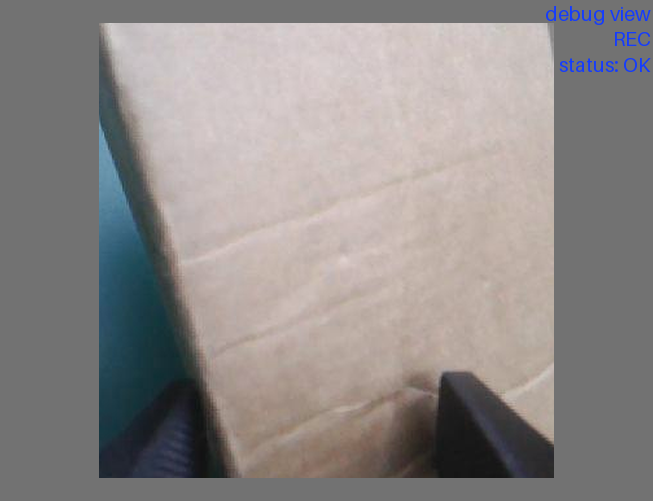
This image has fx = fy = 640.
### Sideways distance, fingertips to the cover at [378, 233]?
Right 0.4 in.

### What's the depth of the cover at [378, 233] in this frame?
Roughly 4.8 in.

